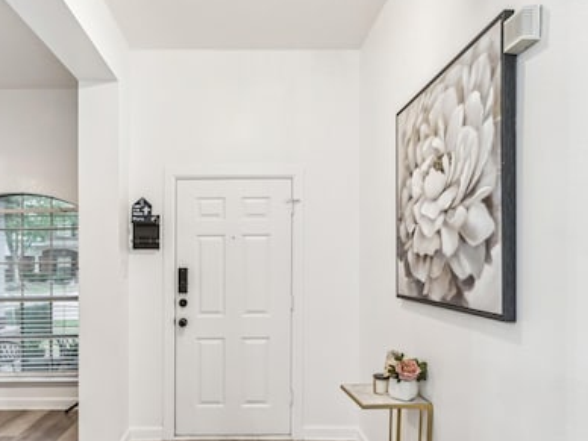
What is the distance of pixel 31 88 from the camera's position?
4.08 m

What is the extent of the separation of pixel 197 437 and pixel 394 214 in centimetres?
220

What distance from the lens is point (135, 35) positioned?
10.8 ft

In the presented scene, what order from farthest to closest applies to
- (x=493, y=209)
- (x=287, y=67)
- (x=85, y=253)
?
(x=287, y=67), (x=85, y=253), (x=493, y=209)

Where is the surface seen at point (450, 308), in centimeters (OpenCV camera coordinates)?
(64, 38, 202)

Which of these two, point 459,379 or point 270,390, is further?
point 270,390

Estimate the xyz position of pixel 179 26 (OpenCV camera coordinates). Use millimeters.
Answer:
(-810, -1340, 3207)

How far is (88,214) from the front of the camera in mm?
3068

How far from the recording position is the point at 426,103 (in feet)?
7.67

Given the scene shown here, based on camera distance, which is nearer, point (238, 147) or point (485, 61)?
point (485, 61)

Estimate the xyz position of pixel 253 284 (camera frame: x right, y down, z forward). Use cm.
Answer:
(-32, 50, 353)

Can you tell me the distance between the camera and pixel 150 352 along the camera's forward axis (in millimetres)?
3338

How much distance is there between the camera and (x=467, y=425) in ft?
6.22

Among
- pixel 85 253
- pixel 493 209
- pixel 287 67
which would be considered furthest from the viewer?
pixel 287 67

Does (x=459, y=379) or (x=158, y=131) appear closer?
(x=459, y=379)

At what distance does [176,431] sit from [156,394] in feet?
1.05

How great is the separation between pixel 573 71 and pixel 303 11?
2114 millimetres

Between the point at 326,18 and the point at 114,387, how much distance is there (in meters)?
2.92

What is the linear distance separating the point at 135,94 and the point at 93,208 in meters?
0.99

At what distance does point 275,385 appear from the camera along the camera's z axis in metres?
3.48

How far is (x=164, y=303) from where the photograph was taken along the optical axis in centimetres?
339

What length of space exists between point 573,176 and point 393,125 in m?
1.67

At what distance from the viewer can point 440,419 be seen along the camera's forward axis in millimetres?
2148
